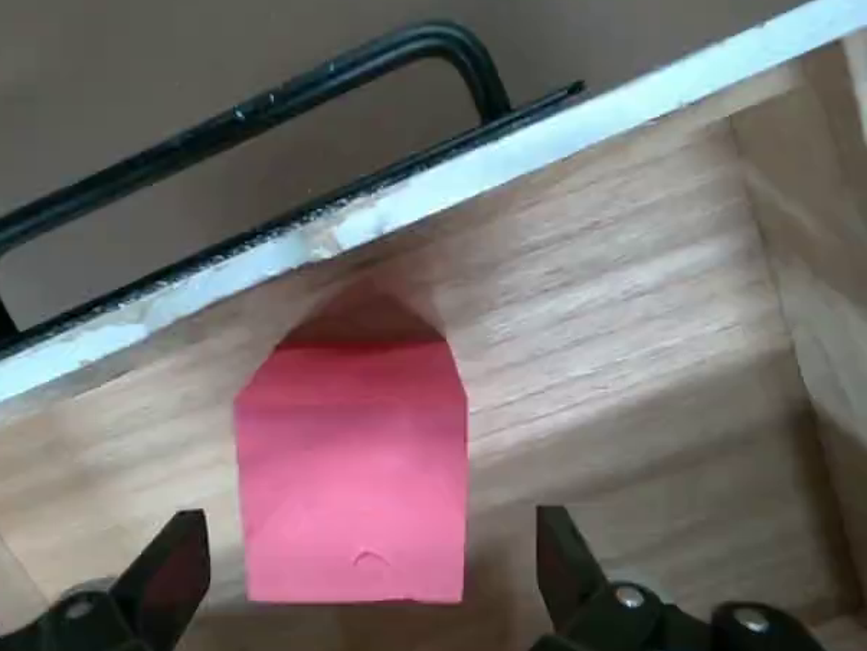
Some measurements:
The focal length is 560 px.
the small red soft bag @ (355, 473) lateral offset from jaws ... left by 0.5 cm
